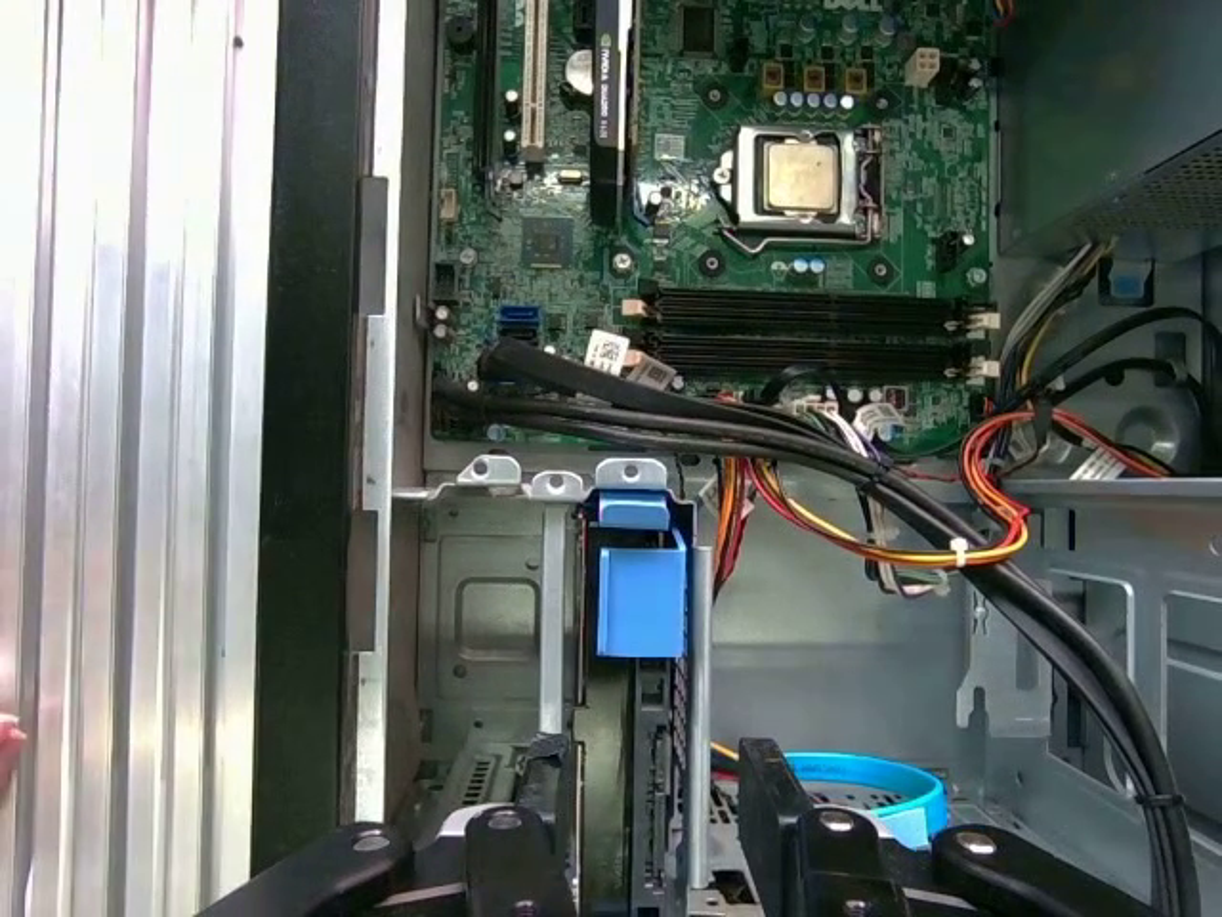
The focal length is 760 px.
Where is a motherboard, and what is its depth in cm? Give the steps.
Position in the image: (701, 195)
Edges: (435, 218), (989, 225)
Size in pixels = sqrt((989 - 435)^2 + (225 - 218)^2) = 554 px
True size: about 24.4 cm
Depth = focal length * true size / size in pixels = 760 * 24.4 / 554 = 33.5 cm
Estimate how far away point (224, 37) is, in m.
0.34
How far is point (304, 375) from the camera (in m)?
0.16
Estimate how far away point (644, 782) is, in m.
0.19
